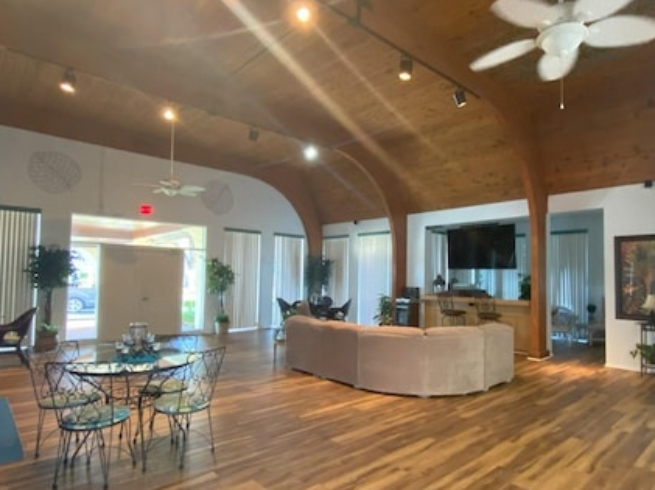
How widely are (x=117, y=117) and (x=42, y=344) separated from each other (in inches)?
169

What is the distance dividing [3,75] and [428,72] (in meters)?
6.24

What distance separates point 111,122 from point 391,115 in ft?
17.7

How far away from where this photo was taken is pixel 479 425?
3.82 metres

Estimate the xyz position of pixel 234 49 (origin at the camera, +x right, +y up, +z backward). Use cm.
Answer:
(-110, 238, -532)

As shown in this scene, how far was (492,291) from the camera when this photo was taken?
10604 millimetres

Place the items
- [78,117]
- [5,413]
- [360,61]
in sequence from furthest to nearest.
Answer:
[78,117] > [360,61] > [5,413]

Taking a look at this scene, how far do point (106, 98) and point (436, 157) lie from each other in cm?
581

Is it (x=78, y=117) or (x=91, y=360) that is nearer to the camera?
(x=91, y=360)

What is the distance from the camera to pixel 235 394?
16.7ft

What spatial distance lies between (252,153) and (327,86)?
154 inches

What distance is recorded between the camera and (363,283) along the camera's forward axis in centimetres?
1112

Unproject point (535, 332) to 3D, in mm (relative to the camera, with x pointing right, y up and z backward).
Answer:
(3651, -1519, -6851)

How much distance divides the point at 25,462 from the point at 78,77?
5.43 metres

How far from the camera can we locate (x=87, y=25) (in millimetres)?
4760

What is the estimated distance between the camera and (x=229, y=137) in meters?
8.88

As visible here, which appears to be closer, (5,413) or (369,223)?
(5,413)

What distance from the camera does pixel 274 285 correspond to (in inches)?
447

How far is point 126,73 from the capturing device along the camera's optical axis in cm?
507

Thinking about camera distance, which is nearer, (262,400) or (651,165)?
(262,400)

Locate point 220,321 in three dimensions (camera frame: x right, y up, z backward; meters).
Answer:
(-2.43, -1.79, -9.93)

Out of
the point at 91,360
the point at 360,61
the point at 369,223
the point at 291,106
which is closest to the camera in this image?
the point at 91,360

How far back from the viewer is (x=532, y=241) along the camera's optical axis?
6966 mm
